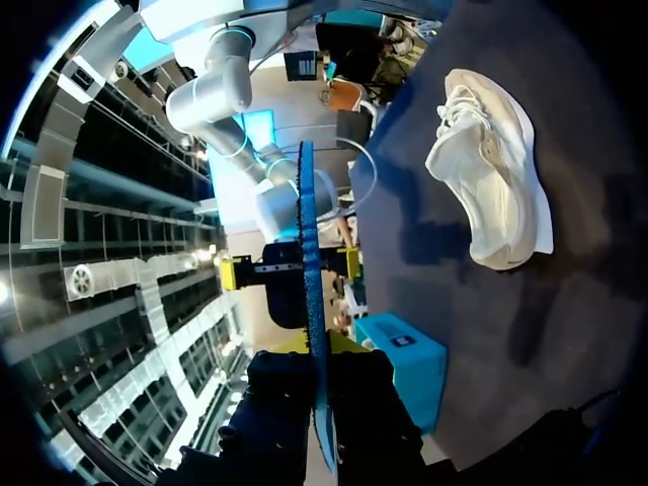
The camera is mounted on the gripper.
[request] The spot at [319, 74] or the spot at [443, 384]: which one is nearer the camera? Format: JSON
[reply] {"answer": "spot at [443, 384]"}
[request] Is the spot at [223, 321] more than 3.7 m from where the picture was taken? Format: JSON
[reply] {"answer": true}
[request] How much is the distance from the spot at [323, 65] to the spot at [241, 200] in m? Format: JSON
[reply] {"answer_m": 1.90}
[request] need distance the spot at [443, 384] to the spot at [157, 304]
I need it in m. Format: JSON
[reply] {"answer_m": 5.10}
[request] If I'm looking through this camera, how far away is the spot at [275, 216] in m? Format: JSON
[reply] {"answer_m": 0.40}
[request] Please tell me the depth of the spot at [157, 304] as seen from the camera. I need it in m. Format: JSON
[reply] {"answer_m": 3.54}
[request] Depth to the spot at [323, 65], please. I need it in m. Format: JSON
[reply] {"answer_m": 1.87}
[request] What depth does the camera see the spot at [241, 200] at in m? Format: JSON
[reply] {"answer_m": 1.90}
